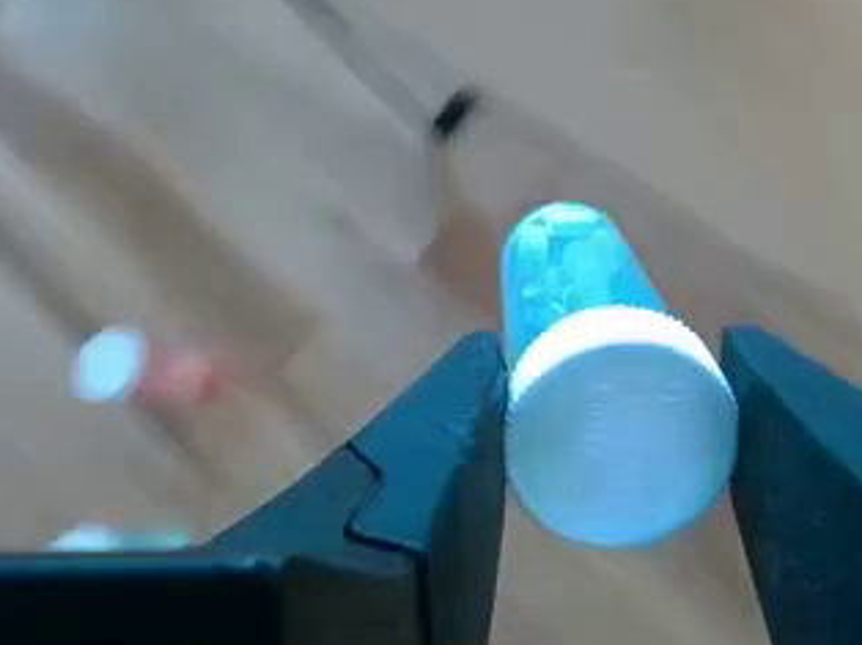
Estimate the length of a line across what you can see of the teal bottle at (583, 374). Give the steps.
True size ≈ 2.2 cm
Edge pixels: (509, 377), (720, 369)
Size in the image = √((720 - 509)² + (377 - 369)²) = 211 px
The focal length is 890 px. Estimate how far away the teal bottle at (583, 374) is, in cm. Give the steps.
Depth = focal length · true size / size in the image = 890 · 2.2 / 211 = 9.3 cm
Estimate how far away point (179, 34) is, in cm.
46.2
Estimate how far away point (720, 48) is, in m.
0.234
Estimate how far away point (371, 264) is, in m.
0.402
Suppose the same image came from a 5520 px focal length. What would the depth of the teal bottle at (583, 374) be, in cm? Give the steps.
Depth = focal length · true size / size in the image = 5520 · 2.2 / 211 = 57.6 cm
